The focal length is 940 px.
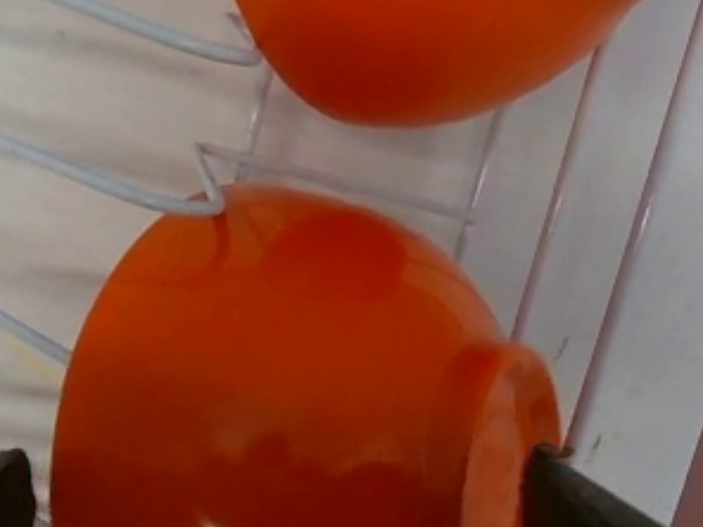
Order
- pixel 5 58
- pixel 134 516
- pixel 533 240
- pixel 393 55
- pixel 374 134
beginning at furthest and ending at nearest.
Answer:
1. pixel 533 240
2. pixel 374 134
3. pixel 5 58
4. pixel 393 55
5. pixel 134 516

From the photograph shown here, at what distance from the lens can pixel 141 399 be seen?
14.3 cm

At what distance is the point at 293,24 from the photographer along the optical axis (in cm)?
15.9

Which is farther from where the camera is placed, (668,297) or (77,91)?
(668,297)

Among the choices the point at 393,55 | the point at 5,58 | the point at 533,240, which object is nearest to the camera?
the point at 393,55

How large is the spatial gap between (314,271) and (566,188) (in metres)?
0.136

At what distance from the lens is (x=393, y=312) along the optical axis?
159 millimetres

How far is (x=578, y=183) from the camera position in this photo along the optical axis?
27.6 cm

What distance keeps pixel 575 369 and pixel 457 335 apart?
0.440 ft

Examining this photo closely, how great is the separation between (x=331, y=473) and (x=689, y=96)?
0.191 m

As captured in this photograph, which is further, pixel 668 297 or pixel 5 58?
pixel 668 297

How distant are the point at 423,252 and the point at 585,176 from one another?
11.3 cm

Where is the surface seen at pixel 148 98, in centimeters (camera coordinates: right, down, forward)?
(-5.1, -4.0, 23.5)

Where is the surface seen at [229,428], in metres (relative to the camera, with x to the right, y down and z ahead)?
(-0.019, 0.025, 0.141)

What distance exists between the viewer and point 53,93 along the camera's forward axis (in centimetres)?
22.8

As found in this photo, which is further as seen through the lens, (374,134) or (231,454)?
(374,134)

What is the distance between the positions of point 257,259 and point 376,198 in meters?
0.102

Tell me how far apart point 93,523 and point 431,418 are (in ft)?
0.185

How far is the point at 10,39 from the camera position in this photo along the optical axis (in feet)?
0.731

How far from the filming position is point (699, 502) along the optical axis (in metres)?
0.168

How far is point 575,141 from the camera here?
274 mm

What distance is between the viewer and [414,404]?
151 mm

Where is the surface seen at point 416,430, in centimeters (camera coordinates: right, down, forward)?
(1.0, 2.7, 14.9)
